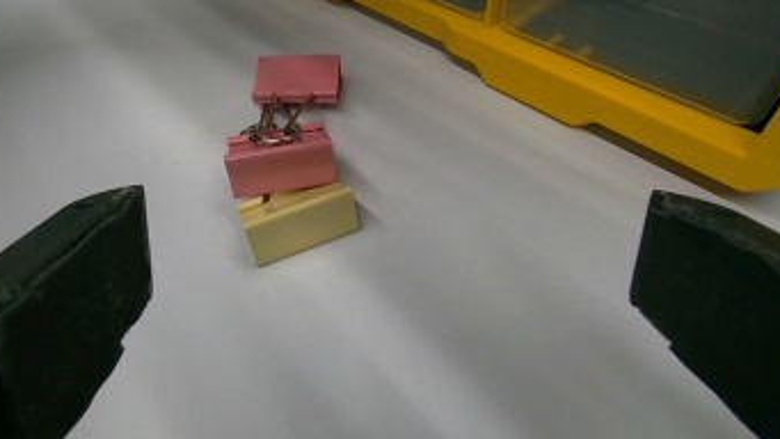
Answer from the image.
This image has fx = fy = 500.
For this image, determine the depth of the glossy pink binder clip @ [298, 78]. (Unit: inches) 9.5 inches
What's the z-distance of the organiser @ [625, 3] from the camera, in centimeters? 19.3 centimeters
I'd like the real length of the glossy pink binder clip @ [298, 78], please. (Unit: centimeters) 4.1 centimeters
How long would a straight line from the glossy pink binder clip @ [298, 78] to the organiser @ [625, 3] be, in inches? 5.6 inches
